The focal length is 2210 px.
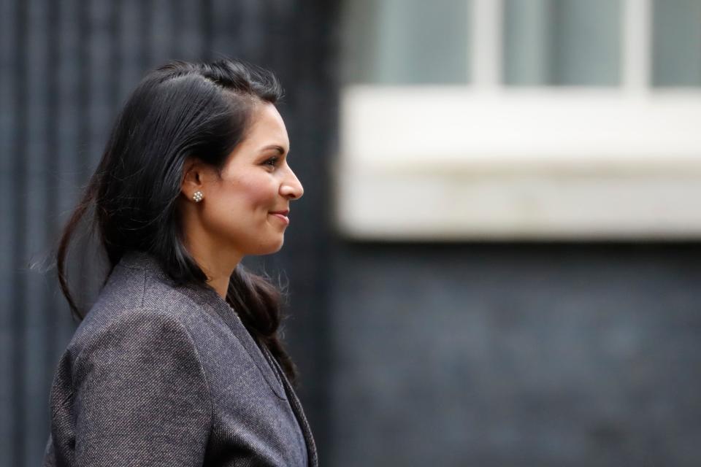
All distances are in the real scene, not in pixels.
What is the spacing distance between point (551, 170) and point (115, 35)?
2524mm

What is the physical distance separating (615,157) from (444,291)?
1222 millimetres

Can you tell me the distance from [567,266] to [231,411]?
26.7 ft

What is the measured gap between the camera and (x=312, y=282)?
12086 mm

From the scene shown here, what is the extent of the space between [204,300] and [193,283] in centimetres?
5

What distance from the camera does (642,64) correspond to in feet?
42.5

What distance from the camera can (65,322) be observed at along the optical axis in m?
11.6

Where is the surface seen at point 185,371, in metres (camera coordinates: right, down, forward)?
(-0.31, 0.26, 4.21)

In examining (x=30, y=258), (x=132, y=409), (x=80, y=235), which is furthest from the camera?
(x=30, y=258)

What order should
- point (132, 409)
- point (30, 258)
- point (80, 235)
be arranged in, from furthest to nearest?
point (30, 258) > point (80, 235) > point (132, 409)

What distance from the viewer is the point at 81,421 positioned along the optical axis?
4.11m

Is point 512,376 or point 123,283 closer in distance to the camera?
point 123,283

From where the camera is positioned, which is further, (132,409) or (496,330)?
(496,330)

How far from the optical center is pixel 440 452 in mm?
12297

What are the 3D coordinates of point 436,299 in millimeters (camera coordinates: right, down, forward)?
(477, 367, 12312)

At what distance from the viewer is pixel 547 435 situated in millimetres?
12297

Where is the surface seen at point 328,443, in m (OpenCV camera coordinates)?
(-0.12, 1.16, 12.21)

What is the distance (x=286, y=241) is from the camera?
11.9 metres

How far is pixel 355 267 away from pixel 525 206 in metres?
1.00

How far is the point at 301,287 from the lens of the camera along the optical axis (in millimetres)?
12047

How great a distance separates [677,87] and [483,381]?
214 cm

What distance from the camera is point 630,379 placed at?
40.5 feet

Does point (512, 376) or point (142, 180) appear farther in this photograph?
point (512, 376)
